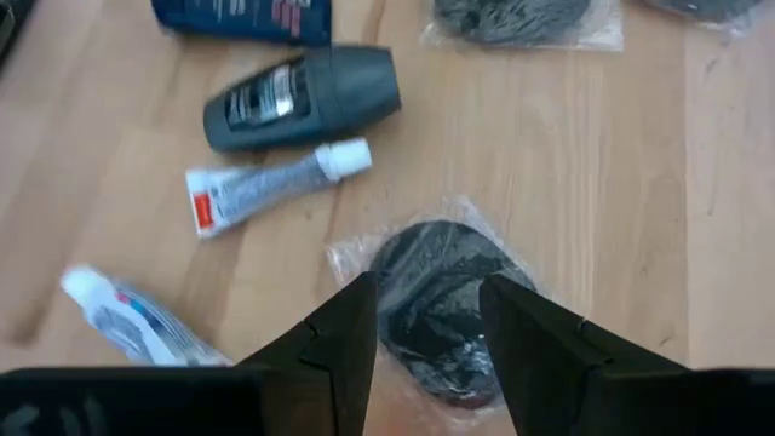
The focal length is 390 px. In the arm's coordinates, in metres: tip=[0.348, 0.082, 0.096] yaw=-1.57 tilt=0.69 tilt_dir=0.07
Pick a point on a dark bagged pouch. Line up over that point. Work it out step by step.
Dark bagged pouch: at (438, 308)
Going straight down, the gripper lands at: (421, 316)
Offset right in the picture ≈ 0.008 m
Offset up in the picture ≈ 0.004 m
Picture right, in the arm's axes = (cos(yaw), sin(yaw)) = (cos(-1.57), sin(-1.57)) = (0.001, -1.000)
Picture up, in the arm's axes = (-sin(yaw), cos(yaw)) = (1.000, 0.001)
Move = offset right × picture right + offset up × picture up = 0.008 × (0.001, -1.000) + 0.004 × (1.000, 0.001) = (0.004, -0.008) m
Goal = tip + move = (0.348, 0.082) + (0.004, -0.008) = (0.352, 0.074) m
Length of the move = √(0.004² + (-0.008)²) = 0.009 m
Lined up to begin with (within 0.02 m)? 0.009 < 0.02, so yes
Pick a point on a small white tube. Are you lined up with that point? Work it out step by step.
Small white tube: at (273, 185)
Going straight down, the gripper lands at: (421, 316)
Offset right in the picture ≈ -0.072 m
Offset up in the picture ≈ 0.062 m
Picture right, in the arm's axes = (cos(yaw), sin(yaw)) = (cos(-1.57), sin(-1.57)) = (0.001, -1.000)
Picture up, in the arm's axes = (-sin(yaw), cos(yaw)) = (1.000, 0.001)
Move = offset right × picture right + offset up × picture up = -0.072 × (0.001, -1.000) + 0.062 × (1.000, 0.001) = (0.062, 0.072) m
Goal = tip + move = (0.348, 0.082) + (0.062, 0.072) = (0.410, 0.154) m
Length of the move = √(0.062² + 0.072²) = 0.095 m
Lined up (within 0.02 m)? 0.095 ≥ 0.02, so no
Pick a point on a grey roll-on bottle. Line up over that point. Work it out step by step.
Grey roll-on bottle: at (304, 95)
Going straight down, the gripper lands at: (421, 316)
Offset right in the picture ≈ -0.055 m
Offset up in the picture ≈ 0.102 m
Picture right, in the arm's axes = (cos(yaw), sin(yaw)) = (cos(-1.57), sin(-1.57)) = (0.001, -1.000)
Picture up, in the arm's axes = (-sin(yaw), cos(yaw)) = (1.000, 0.001)
Move = offset right × picture right + offset up × picture up = -0.055 × (0.001, -1.000) + 0.102 × (1.000, 0.001) = (0.102, 0.055) m
Goal = tip + move = (0.348, 0.082) + (0.102, 0.055) = (0.450, 0.137) m
Length of the move = √(0.102² + 0.055²) = 0.116 m
Lined up to begin with (within 0.02 m)? 0.116 ≥ 0.02, so no
